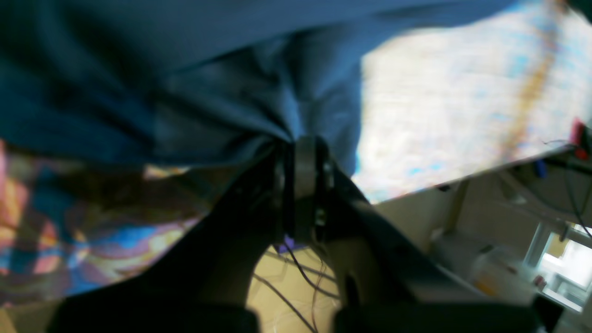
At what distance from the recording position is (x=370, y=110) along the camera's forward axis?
0.158 m

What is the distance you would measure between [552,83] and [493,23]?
0.185 metres

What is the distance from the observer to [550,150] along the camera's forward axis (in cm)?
37.3

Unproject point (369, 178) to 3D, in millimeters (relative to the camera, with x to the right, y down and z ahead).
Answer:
(48, 6, 178)

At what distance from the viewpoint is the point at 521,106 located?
0.274 metres

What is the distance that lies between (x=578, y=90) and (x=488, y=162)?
0.766ft

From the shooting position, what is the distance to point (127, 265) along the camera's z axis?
0.375 feet

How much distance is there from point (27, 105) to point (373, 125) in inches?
6.36

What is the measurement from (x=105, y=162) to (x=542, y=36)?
37.3cm

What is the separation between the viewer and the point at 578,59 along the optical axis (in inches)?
12.40

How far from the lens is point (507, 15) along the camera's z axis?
20.1 cm

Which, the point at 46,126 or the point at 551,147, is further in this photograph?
the point at 551,147

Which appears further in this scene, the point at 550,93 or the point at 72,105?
the point at 550,93

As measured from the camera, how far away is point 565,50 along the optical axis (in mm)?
286

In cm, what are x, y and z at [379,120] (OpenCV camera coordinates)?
(5.2, -3.2, 16.5)

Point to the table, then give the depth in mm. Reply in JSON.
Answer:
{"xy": [462, 92], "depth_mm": 205}

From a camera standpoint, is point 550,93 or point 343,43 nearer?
point 343,43

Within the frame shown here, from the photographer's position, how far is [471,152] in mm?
247

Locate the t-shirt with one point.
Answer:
(139, 70)
